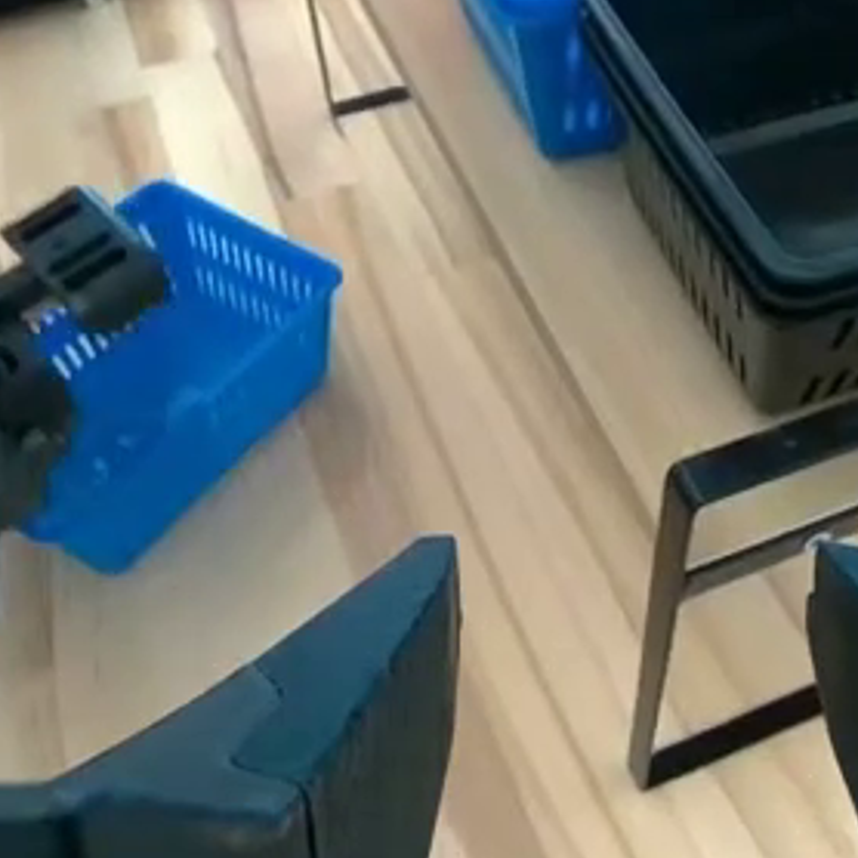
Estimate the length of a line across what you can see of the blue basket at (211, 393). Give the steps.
Physical size ≈ 14.5 cm
Edge pixels: (50, 542), (264, 229)
Size in pixels = √((264 − 50)² + (542 − 229)²) = 379 px
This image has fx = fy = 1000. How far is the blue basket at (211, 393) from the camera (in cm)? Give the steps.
Depth = focal length × physical size ÷ size in pixels = 1000 × 14.5 ÷ 379 = 38.3 cm
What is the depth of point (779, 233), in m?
0.268
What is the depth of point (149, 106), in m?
0.574
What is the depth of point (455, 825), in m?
0.330
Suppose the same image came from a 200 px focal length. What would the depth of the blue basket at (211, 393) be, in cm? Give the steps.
Depth = focal length × physical size ÷ size in pixels = 200 × 14.5 ÷ 379 = 7.7 cm
